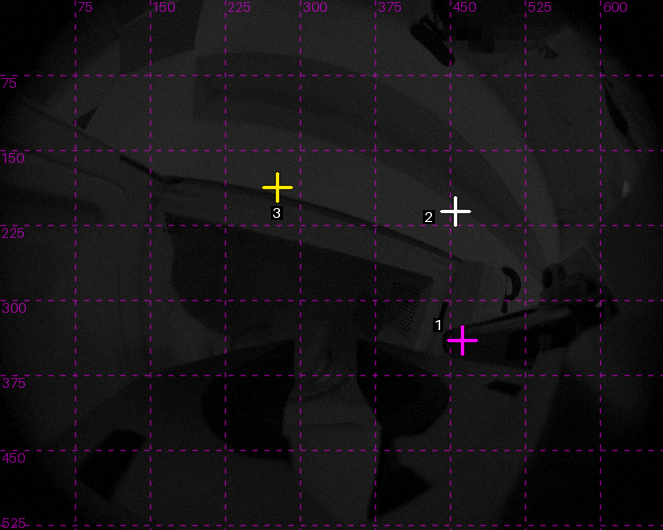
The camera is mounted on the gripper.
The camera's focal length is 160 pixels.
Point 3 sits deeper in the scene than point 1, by 0.276 m.
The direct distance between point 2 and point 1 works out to 0.641 m.
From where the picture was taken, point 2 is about 0.514 m away.
